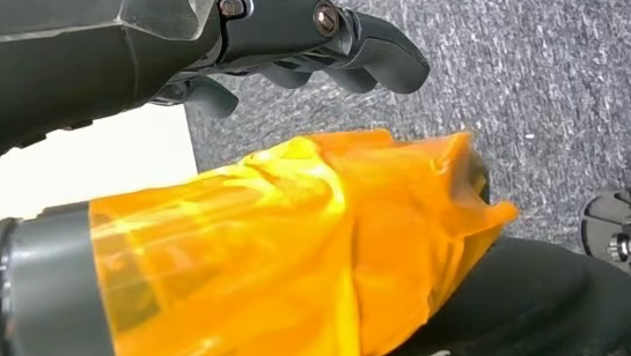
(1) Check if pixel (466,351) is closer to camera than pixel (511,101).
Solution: yes
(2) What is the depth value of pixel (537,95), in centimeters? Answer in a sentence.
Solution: It's 54.9 centimetres away.
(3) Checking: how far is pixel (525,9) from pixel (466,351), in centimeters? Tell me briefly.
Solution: Around 57.0 centimetres, point to point.
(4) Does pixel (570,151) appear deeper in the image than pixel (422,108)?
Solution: no
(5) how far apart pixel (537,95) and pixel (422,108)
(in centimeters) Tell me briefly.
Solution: 14.7 centimetres or so.
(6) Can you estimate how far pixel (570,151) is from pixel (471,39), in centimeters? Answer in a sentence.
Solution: It comes to 17.1 centimetres.
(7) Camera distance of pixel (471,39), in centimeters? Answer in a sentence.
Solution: I'd estimate 60.0 centimetres.
